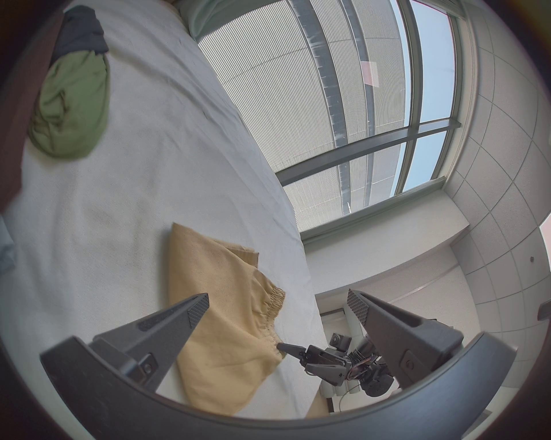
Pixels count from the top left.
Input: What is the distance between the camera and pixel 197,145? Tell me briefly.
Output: 28.3 centimeters or so.
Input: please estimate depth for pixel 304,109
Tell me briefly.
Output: Its depth is about 97.2 centimeters.
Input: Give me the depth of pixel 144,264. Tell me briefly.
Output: 12.3 centimeters from the camera.
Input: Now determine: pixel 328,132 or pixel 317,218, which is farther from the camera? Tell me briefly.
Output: The farther one is pixel 317,218.
